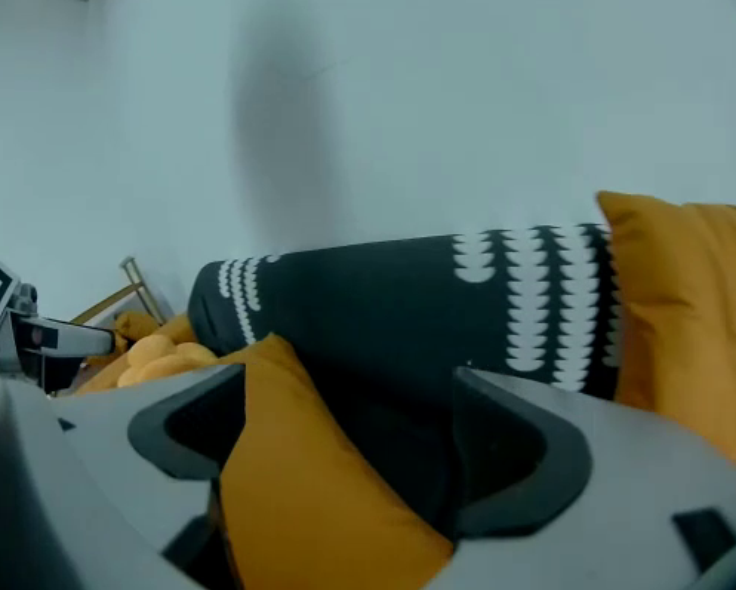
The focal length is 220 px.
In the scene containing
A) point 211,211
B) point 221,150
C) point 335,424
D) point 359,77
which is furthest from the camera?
point 211,211

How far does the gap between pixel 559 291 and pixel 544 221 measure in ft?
0.304

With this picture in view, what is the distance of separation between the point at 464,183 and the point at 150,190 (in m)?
1.053

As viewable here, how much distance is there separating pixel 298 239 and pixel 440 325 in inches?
11.89

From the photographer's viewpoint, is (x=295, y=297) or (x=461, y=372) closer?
(x=461, y=372)

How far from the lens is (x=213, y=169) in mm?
413

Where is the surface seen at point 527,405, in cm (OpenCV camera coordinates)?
(5.8, 4.1, 7.1)

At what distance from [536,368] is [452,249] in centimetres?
19.3

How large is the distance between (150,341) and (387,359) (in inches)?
24.95

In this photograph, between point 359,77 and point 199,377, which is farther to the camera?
point 359,77

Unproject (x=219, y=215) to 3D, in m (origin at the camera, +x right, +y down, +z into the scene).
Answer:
(-0.380, -0.197, 0.483)

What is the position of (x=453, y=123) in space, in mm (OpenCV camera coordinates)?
(113, -211, 228)

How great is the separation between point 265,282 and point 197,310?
0.356 meters

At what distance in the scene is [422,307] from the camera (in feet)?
1.017

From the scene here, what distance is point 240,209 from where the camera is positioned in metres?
0.443

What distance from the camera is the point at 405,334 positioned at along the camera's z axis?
33.2 centimetres

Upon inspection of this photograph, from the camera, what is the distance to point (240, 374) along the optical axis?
0.313 feet

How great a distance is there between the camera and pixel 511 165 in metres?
0.229

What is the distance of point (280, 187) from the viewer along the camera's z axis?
37.2 centimetres

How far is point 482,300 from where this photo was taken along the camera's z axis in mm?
271

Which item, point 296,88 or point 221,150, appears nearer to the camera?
point 296,88

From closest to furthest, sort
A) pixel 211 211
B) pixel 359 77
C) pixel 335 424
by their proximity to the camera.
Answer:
pixel 359 77 < pixel 335 424 < pixel 211 211

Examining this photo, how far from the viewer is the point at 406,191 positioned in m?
0.298
